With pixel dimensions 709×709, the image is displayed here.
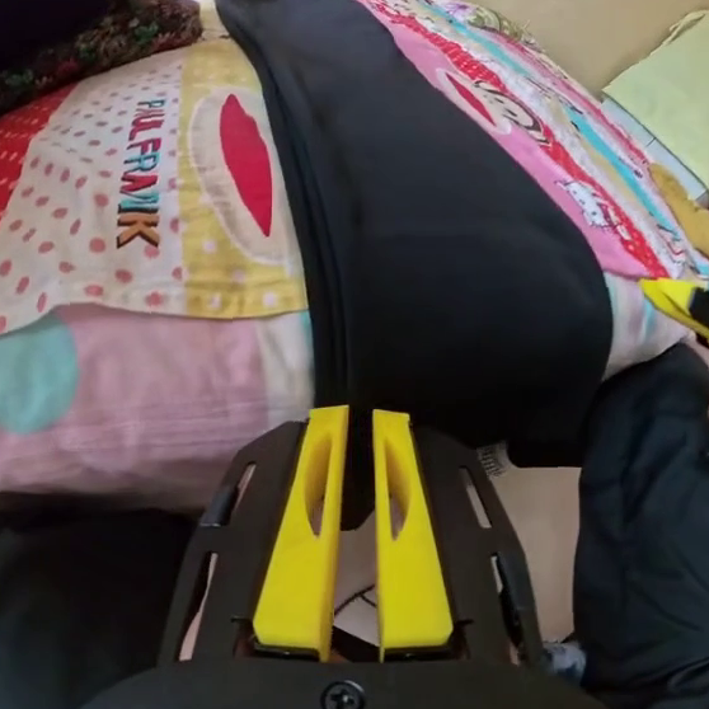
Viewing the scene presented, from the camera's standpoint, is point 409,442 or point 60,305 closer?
point 409,442

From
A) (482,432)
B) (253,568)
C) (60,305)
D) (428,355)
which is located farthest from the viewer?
(482,432)

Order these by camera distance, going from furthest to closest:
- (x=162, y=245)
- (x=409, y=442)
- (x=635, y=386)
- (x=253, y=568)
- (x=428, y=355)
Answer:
1. (x=635, y=386)
2. (x=428, y=355)
3. (x=162, y=245)
4. (x=409, y=442)
5. (x=253, y=568)

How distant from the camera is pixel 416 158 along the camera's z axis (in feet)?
0.87

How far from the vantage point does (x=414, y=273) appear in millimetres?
218

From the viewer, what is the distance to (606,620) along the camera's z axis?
0.25 metres

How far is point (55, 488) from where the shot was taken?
0.493 ft

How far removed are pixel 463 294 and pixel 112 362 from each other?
0.21 meters

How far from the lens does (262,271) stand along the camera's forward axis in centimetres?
19.4

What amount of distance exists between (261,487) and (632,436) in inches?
19.42

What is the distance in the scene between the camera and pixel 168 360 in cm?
16.3

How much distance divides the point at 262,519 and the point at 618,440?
0.50m

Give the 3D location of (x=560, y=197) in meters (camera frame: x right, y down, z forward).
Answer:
(0.247, -0.201, 0.381)

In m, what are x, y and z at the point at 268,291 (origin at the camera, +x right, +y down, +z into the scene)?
(-0.046, -0.035, 0.192)

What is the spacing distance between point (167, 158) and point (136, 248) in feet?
0.27

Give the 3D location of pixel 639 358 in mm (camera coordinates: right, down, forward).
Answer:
(371, -11, 382)

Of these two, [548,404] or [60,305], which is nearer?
[60,305]

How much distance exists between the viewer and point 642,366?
416mm

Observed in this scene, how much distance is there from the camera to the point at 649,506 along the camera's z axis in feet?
0.98

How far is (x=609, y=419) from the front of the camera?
0.42 metres

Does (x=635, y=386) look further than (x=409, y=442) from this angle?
Yes

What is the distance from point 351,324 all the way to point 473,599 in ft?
0.50

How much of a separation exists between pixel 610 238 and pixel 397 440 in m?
0.43
